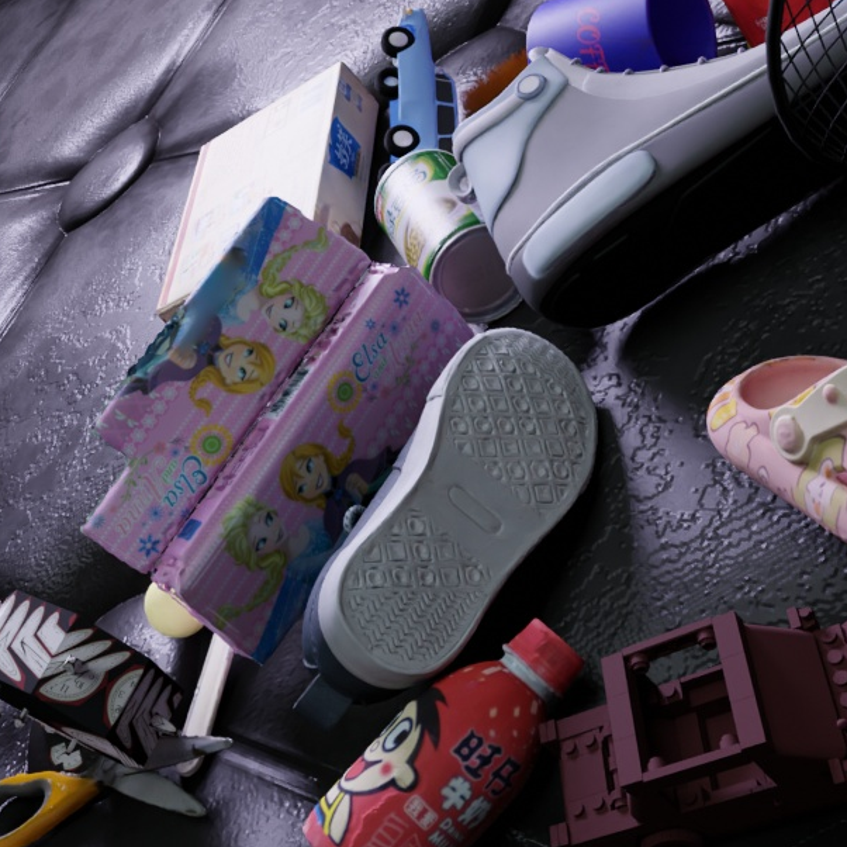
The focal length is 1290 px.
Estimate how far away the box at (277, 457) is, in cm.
70.8
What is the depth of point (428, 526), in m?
0.596
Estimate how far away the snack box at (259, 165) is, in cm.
100.0
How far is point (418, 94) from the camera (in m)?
0.871
